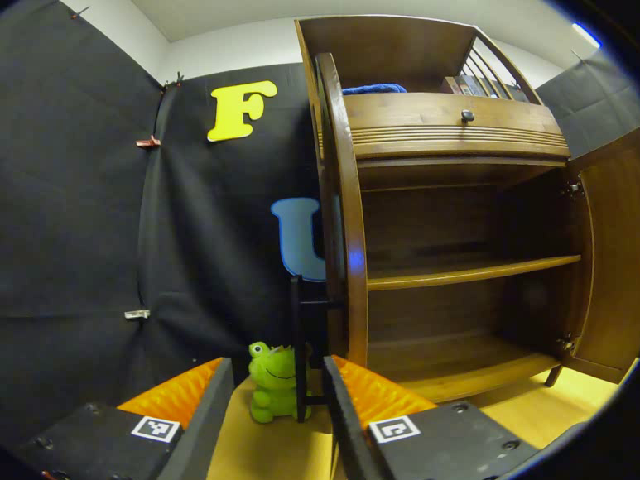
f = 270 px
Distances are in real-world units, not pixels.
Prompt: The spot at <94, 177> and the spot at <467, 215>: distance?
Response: 1158 mm

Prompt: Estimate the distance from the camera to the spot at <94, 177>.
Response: 545 mm

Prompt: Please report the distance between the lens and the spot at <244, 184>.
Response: 902 mm

